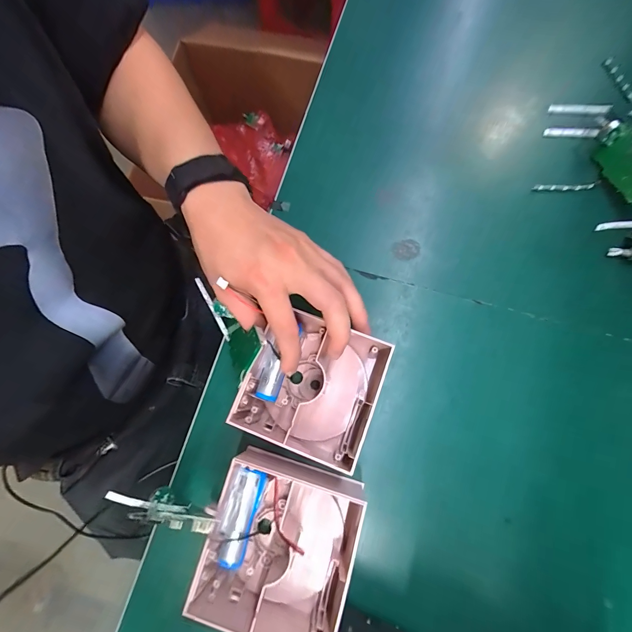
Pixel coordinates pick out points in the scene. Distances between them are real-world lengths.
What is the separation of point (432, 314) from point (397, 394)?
8.1 cm

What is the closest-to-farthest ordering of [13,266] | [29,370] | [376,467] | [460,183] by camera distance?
1. [13,266]
2. [29,370]
3. [376,467]
4. [460,183]

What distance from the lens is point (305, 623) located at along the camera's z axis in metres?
0.25

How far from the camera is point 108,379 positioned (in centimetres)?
32.9

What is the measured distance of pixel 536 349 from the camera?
0.30 meters

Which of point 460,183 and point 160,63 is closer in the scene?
point 160,63

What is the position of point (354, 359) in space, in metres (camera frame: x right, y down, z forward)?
(0.034, 0.037, 0.292)

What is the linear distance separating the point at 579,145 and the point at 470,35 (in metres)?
0.22

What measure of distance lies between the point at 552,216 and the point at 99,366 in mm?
460

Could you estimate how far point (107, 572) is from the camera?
95.5 cm

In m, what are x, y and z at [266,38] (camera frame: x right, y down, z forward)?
(-0.148, -0.836, 0.992)

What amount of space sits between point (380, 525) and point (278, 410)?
12.7 cm

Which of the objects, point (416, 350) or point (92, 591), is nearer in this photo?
point (416, 350)

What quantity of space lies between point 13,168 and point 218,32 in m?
1.36

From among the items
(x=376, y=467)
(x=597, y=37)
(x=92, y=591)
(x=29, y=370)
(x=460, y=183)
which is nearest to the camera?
(x=29, y=370)

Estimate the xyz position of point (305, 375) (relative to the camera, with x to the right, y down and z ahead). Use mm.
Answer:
(-9, 51, 293)

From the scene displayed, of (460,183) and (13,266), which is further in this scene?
(460,183)

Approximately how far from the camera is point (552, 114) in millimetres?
348

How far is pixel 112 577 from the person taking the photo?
0.95m

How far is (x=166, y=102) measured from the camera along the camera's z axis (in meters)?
0.29

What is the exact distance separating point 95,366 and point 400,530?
0.30 m

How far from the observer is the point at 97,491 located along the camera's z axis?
423 mm

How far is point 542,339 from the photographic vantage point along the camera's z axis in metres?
0.30
